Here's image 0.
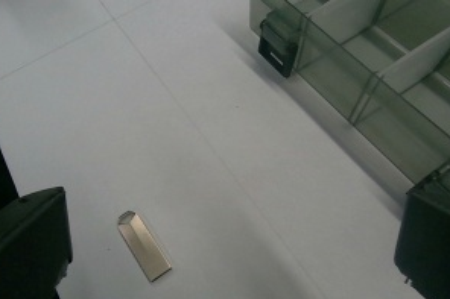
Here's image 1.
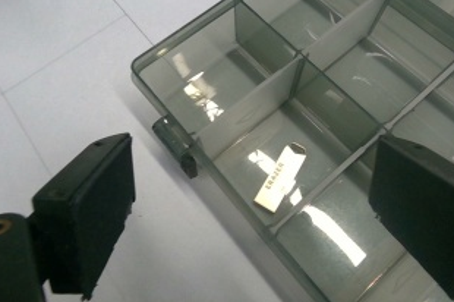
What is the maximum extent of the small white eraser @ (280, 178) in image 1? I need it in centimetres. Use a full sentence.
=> The object referred to as the small white eraser @ (280, 178) in image 1 is roughly 3.8 cm long.
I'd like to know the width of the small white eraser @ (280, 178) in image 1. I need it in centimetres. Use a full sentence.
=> The breadth of the small white eraser @ (280, 178) in image 1 is about 1.3 cm.
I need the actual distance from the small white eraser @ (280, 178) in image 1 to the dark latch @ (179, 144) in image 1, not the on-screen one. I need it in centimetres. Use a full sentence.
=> In the real scene, the small white eraser @ (280, 178) in image 1 and the dark latch @ (179, 144) in image 1 are separated by 5.7 cm, point to point.
